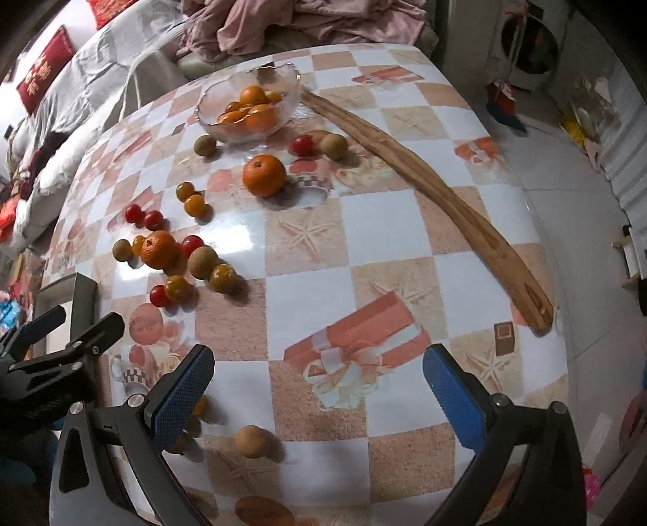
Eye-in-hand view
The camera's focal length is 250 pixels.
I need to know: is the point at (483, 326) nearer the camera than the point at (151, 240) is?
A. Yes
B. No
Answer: A.
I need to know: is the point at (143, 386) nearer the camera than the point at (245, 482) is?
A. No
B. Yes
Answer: A.
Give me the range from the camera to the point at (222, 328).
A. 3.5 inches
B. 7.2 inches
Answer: B.
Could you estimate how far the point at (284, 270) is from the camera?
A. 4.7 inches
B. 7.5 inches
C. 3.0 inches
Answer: B.
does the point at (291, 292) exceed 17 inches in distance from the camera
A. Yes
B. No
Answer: B.
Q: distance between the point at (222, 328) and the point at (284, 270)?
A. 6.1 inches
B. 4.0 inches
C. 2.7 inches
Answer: C.
